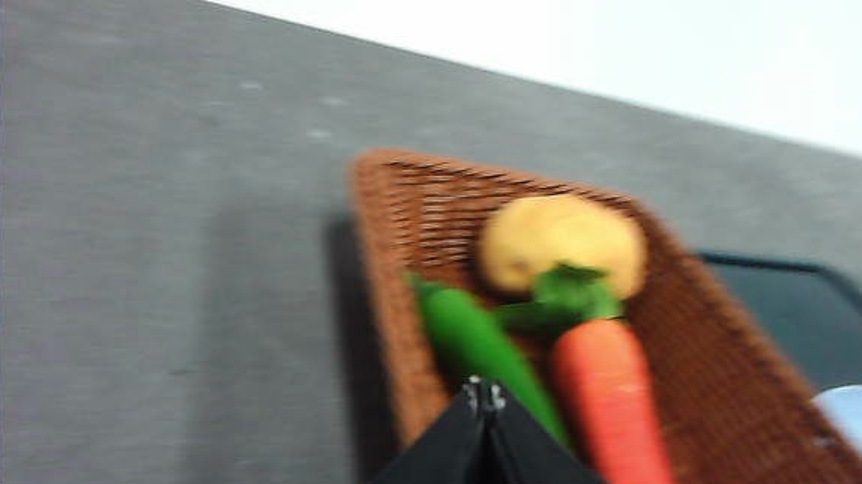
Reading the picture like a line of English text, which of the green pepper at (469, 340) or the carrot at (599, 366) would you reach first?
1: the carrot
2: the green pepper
2
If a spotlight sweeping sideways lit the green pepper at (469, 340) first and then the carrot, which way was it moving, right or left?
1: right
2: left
1
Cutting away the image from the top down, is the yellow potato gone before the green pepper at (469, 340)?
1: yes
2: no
1
